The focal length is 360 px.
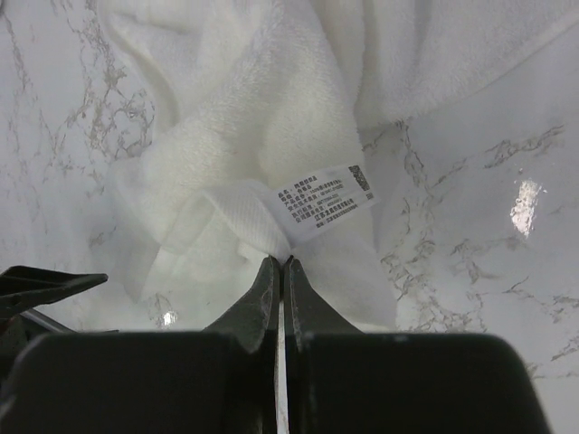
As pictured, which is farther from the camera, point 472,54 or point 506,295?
point 506,295

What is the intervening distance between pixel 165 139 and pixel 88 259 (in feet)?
0.996

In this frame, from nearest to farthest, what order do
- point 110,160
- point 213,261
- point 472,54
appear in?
point 472,54
point 213,261
point 110,160

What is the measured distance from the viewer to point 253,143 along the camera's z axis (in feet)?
0.682

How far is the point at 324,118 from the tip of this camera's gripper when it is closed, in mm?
90

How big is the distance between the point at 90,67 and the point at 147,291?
0.242 meters

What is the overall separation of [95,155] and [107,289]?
162mm

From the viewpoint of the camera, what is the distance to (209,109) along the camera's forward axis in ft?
0.621

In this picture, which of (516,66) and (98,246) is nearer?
(516,66)

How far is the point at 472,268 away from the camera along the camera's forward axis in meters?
0.221

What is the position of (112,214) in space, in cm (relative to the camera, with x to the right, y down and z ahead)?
(-19.5, -0.4, 39.1)

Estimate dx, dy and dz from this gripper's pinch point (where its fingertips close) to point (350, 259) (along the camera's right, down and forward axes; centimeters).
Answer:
(3.2, -0.1, 1.9)

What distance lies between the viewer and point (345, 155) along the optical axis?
8.10 inches

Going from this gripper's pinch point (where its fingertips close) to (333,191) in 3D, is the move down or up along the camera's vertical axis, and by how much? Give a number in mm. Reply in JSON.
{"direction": "up", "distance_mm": 33}

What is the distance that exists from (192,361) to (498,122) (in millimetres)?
220

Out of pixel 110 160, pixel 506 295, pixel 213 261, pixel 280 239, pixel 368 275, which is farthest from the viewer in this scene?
pixel 110 160

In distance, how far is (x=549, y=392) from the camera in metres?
0.214

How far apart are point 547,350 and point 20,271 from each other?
0.412 meters

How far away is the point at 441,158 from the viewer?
216 mm

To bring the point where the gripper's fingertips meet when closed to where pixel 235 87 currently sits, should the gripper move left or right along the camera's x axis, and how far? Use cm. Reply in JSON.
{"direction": "left", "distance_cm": 2.5}

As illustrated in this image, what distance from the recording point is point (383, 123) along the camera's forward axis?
0.226 meters

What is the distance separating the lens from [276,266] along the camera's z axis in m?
0.137

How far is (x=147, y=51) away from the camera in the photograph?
26.8 cm

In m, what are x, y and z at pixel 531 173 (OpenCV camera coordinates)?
(0.136, -0.025, 0.195)

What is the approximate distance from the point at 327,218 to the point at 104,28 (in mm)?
294

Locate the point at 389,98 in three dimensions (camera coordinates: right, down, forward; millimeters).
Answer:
(63, -75, 220)

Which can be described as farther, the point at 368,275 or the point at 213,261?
the point at 213,261
